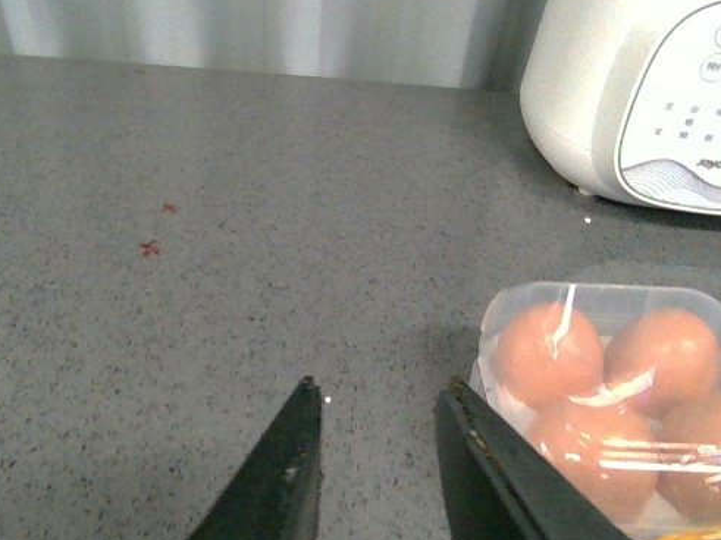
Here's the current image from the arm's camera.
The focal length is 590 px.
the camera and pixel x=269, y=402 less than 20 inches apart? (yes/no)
Yes
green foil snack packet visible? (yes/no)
No
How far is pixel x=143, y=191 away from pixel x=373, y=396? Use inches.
9.3
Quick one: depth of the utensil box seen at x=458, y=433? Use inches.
Not in the image
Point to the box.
x=638, y=420
